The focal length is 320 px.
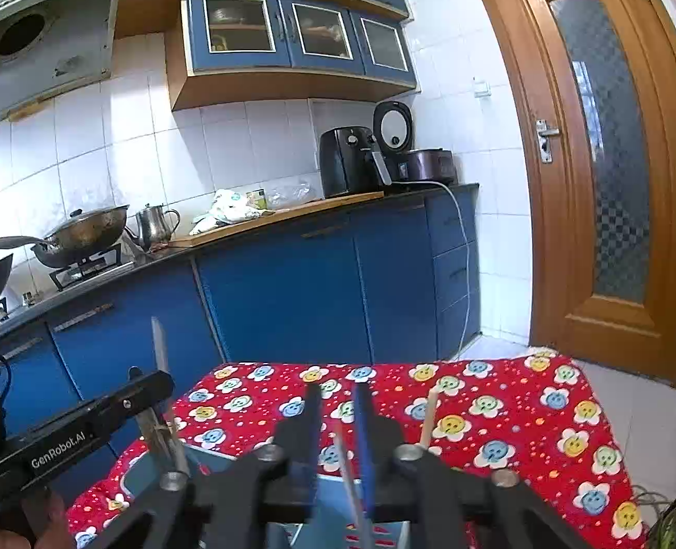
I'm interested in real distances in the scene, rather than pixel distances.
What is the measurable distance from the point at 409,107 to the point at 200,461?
5.606ft

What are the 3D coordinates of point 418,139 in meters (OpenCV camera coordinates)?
(0.410, -0.711, 1.511)

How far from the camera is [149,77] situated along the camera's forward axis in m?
0.917

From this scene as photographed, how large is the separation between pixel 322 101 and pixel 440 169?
2.168 feet

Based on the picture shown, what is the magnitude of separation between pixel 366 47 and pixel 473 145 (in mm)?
660

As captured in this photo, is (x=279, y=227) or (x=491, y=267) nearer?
(x=279, y=227)

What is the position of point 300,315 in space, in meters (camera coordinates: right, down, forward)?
(-0.101, 0.112, 0.858)

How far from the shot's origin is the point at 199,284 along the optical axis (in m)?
0.683

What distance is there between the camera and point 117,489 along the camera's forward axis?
0.246 metres

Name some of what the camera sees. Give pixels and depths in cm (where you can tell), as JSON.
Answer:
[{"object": "gas hob", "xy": [85, 268], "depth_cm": 67.3}, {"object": "white-tiled wall", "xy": [137, 149], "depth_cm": 94.6}, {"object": "range hood", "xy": [17, 51]}, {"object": "kettle", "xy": [155, 224], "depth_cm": 94.0}, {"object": "flowered red tablecloth", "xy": [515, 418], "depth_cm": 27.4}, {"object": "rice cooker", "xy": [429, 164], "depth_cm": 127.0}]

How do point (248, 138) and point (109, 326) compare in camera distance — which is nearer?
point (109, 326)

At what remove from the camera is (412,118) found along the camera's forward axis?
148.7cm

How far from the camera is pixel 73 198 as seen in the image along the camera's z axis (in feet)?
2.675

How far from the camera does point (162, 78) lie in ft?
3.119

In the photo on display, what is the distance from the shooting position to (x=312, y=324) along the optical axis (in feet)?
2.911

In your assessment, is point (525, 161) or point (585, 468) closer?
point (585, 468)

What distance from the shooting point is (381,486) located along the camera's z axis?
0.065m

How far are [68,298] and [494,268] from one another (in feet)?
5.250
